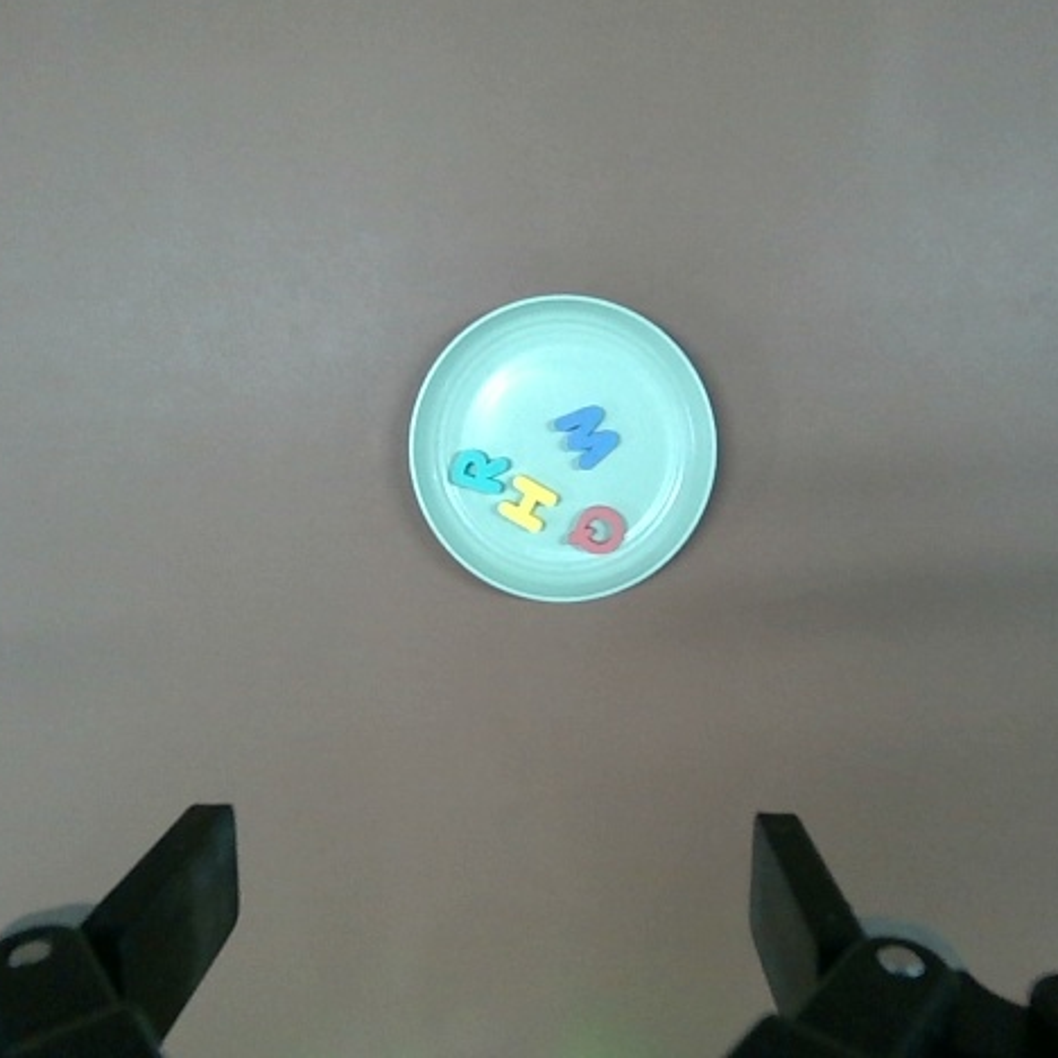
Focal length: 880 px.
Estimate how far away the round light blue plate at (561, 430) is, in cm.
57.4
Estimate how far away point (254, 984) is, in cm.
66.2
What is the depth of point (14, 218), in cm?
57.0
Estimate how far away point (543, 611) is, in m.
0.613
